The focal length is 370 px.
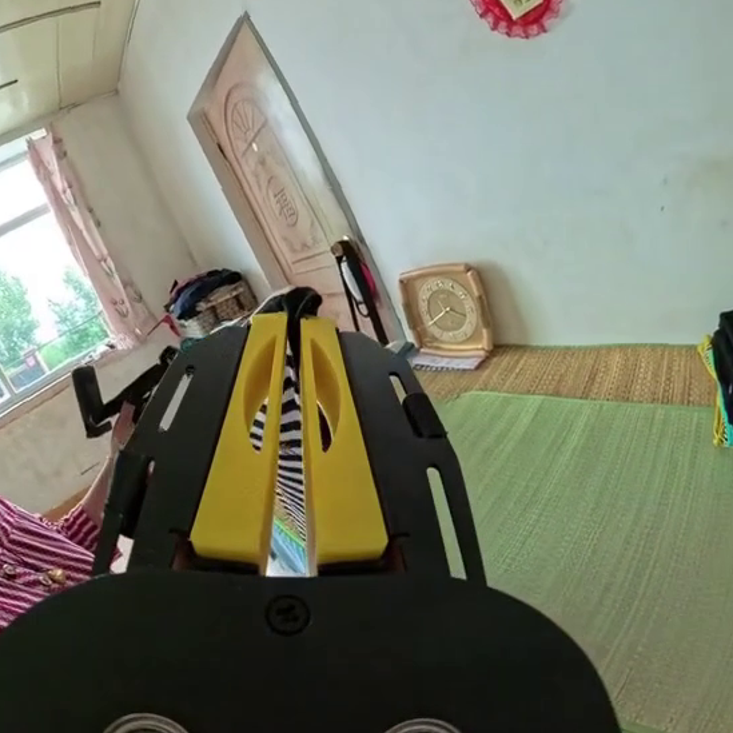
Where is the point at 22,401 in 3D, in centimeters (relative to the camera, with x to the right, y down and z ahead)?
(-290.0, 39.0, 228.4)

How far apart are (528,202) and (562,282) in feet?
0.942

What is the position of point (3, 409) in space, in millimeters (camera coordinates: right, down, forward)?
(-3108, 481, 2220)

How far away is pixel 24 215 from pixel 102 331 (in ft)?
4.546

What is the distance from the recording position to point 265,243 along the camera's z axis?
94.49 inches

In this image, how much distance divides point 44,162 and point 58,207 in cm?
48.7

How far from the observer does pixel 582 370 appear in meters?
1.139

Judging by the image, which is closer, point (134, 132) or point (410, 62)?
point (410, 62)

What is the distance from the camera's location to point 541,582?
64.0 centimetres

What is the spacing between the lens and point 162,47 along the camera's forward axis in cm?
169.0

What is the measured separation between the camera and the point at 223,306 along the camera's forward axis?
2.511 metres

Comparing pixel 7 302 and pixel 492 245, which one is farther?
pixel 7 302

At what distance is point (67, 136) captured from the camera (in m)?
2.198

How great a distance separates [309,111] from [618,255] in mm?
1370

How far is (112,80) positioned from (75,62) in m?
0.575

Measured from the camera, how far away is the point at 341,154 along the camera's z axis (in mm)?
1453

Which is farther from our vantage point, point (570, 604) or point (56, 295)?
point (56, 295)

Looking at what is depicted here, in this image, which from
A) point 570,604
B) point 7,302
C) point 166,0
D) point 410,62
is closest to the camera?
point 570,604

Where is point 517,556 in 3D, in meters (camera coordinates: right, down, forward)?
(0.332, 0.399, 0.720)

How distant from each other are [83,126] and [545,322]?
391.3 centimetres

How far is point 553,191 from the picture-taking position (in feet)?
3.318

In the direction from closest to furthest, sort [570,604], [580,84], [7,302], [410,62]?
[570,604] → [580,84] → [410,62] → [7,302]

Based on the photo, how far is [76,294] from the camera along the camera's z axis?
8.551 feet
